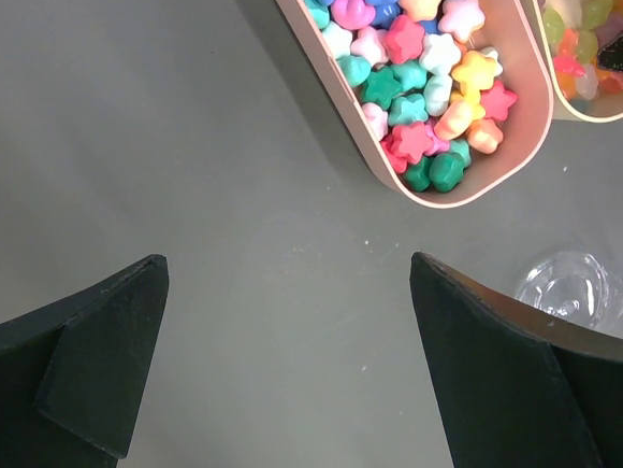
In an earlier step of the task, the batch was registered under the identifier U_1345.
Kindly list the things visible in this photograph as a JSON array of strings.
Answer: ["pink container", "colourful star-shaped pieces", "second container", "translucent coloured pieces", "clear round object", "grey surface", "two dark gripper fingers"]
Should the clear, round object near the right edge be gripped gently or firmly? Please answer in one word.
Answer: Gently
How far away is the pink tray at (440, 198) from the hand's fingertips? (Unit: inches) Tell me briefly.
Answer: Close to 5.1in.
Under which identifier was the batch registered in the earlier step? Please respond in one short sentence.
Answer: The batch was registered under the identifier U_1345.
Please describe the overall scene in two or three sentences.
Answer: The photograph shows a grey surface viewed from above, with two dark gripper fingers entering from the lower left and lower right. A pink container of colourful star-shaped pieces stands near the top, beside a second container of translucent coloured pieces in the upper right corner. A clear, round, transparent object lies near the right edge.
